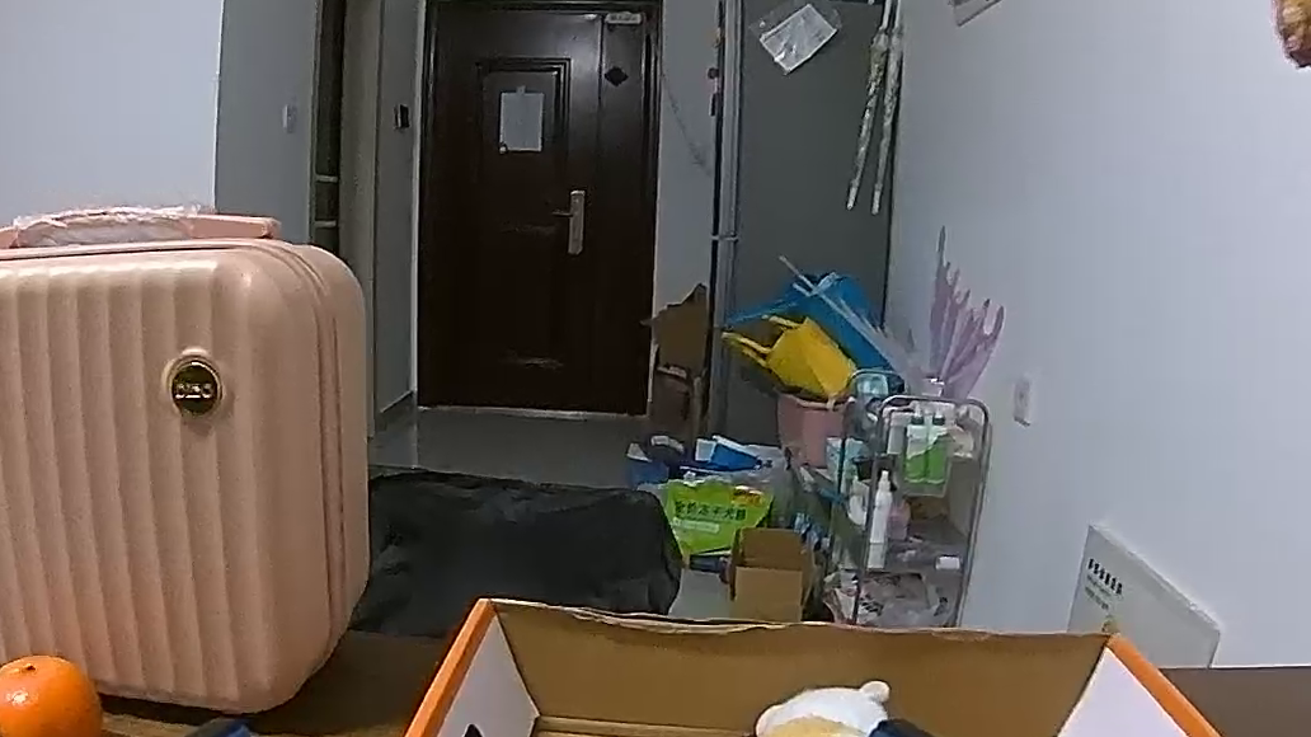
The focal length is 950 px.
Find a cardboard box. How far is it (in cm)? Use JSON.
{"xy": [767, 561], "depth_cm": 225.3}
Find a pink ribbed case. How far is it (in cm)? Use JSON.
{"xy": [27, 475], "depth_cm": 42.4}
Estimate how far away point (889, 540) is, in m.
1.997
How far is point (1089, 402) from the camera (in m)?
1.434
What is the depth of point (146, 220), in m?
0.467
